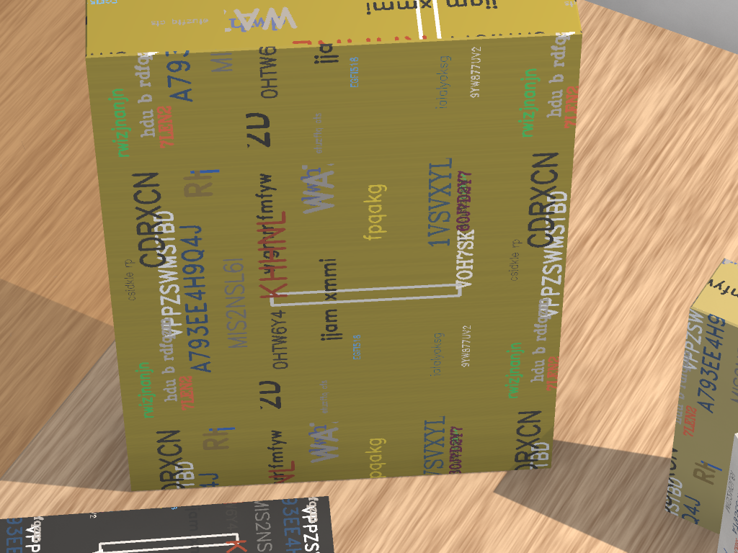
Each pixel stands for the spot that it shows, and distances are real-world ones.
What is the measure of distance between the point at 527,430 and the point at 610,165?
0.23 m

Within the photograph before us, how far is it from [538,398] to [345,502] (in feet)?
0.37

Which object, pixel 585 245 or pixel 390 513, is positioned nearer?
pixel 390 513

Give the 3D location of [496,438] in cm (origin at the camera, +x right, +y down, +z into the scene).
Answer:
(6.3, 8.0, 135.7)

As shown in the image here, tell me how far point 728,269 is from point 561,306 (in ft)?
0.27

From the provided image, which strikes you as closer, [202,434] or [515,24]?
[515,24]

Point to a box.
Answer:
[334,232]

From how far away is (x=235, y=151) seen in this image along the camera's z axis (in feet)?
3.94

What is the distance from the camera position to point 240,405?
1326 millimetres

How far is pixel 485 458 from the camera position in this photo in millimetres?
1368

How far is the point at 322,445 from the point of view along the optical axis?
4.437 ft

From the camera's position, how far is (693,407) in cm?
129.5

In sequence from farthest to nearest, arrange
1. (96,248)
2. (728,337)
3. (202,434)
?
1. (96,248)
2. (202,434)
3. (728,337)

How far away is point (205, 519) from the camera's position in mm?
1344

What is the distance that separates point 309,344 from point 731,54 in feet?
1.34

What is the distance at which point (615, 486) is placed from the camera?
53.96 inches

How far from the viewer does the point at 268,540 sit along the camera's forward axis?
133.5cm

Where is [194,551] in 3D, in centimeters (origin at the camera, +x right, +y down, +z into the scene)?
(-8.5, 13.4, 133.1)
